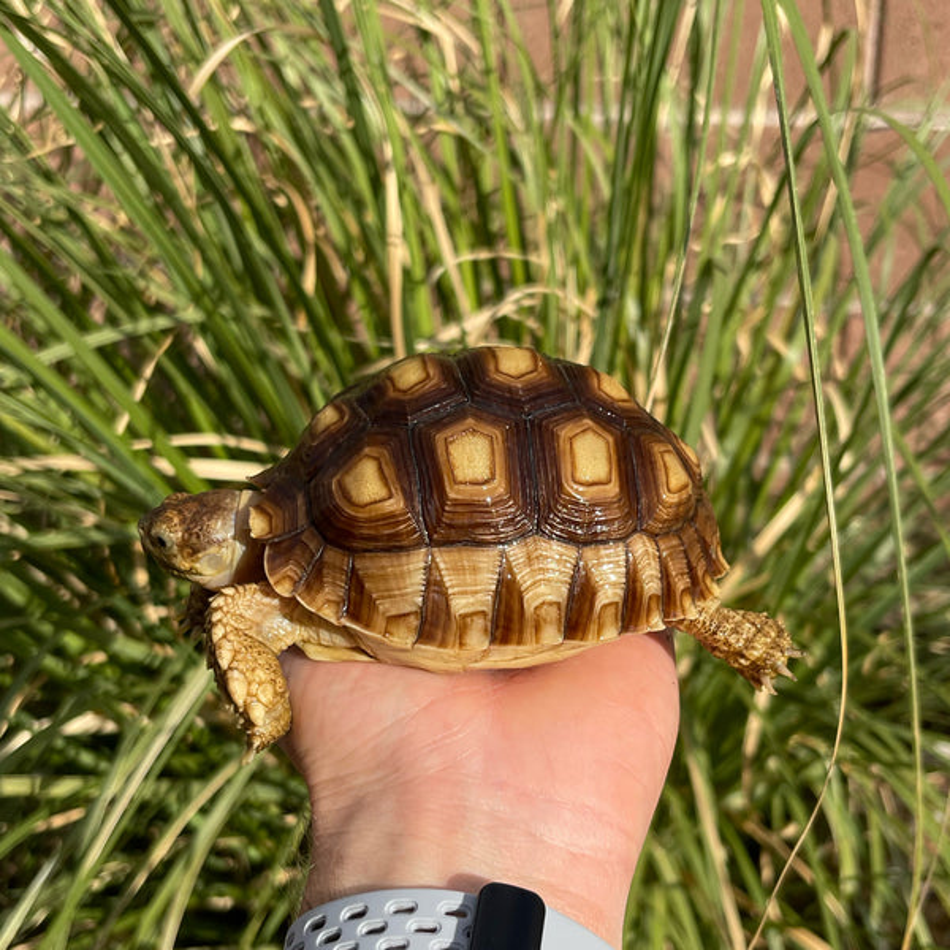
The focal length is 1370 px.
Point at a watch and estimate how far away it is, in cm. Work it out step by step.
Location: (439, 922)
Opposite edges: (296, 922), (610, 947)
Apparent size = √((610 - 296)² + (947 - 922)²) = 315 px
Actual size ≈ 6.2 cm
Distance = focal length · actual size / apparent size = 1370 · 6.2 / 315 = 27.0 cm
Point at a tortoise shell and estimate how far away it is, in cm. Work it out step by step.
Location: (488, 513)
Opposite edges: (255, 509), (711, 518)
Apparent size = √((711 - 255)² + (518 - 509)²) = 456 px
Actual size ≈ 10.2 cm
Distance = focal length · actual size / apparent size = 1370 · 10.2 / 456 = 30.6 cm
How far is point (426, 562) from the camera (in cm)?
30.3
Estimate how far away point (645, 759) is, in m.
0.315
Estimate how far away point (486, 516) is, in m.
0.303
